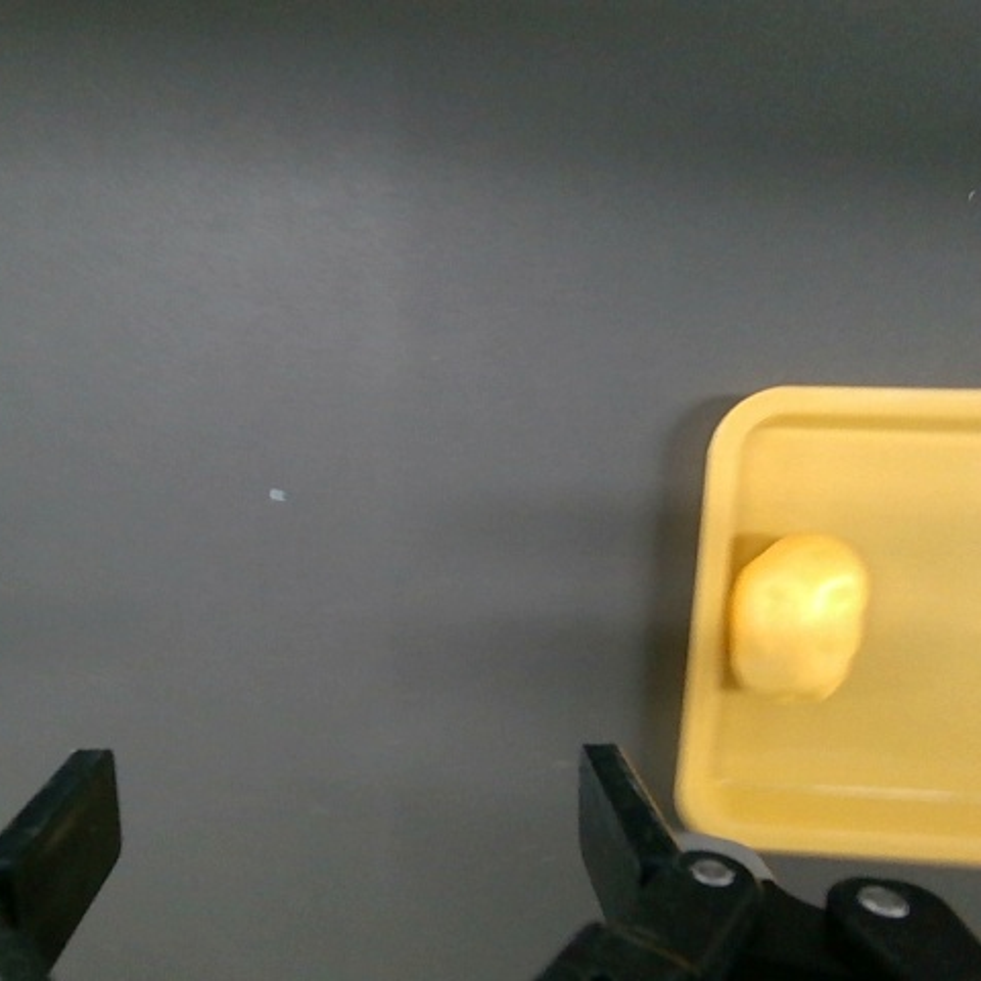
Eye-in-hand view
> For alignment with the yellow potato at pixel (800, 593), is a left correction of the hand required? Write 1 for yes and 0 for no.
0
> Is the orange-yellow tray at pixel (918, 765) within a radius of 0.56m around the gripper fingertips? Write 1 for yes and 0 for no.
1
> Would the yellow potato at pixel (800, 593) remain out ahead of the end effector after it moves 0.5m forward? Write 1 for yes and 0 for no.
0
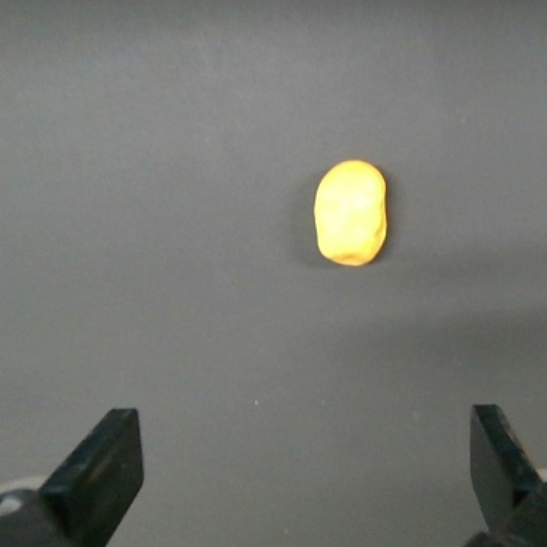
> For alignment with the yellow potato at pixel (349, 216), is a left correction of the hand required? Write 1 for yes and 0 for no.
0
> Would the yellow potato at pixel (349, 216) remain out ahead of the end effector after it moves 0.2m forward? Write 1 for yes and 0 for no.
1
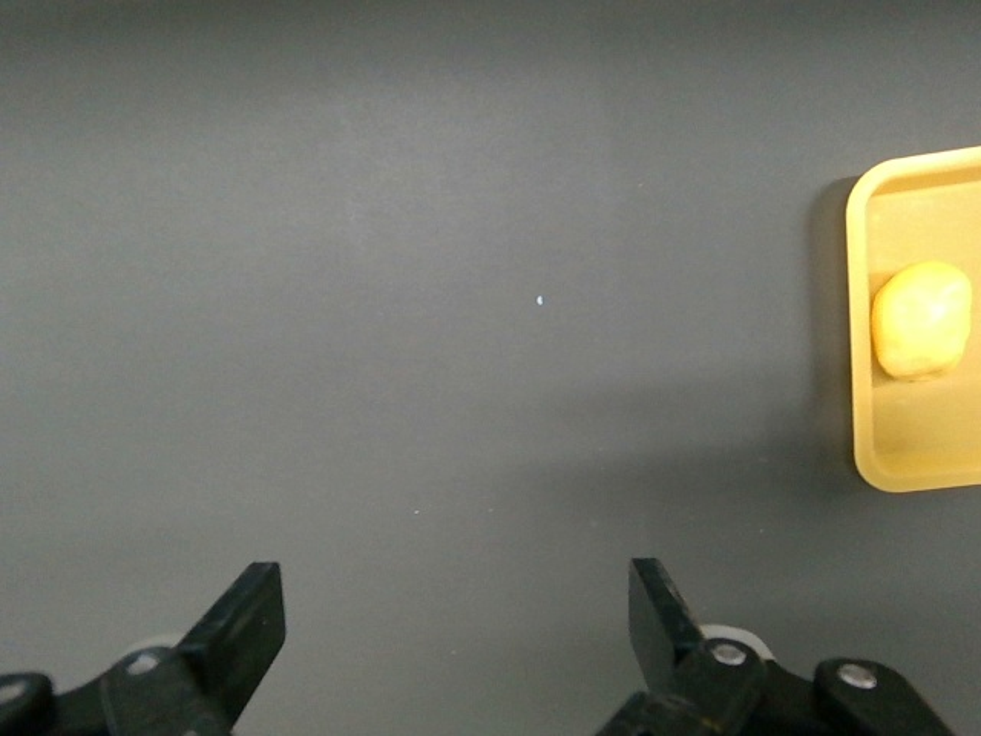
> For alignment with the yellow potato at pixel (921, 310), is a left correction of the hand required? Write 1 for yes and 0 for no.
0
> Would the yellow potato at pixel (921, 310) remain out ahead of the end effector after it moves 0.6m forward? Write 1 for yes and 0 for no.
0
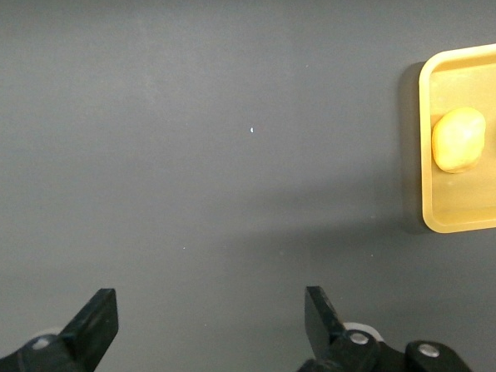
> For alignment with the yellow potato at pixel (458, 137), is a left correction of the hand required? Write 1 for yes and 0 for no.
0
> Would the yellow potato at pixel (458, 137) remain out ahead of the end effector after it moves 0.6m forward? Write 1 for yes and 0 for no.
0
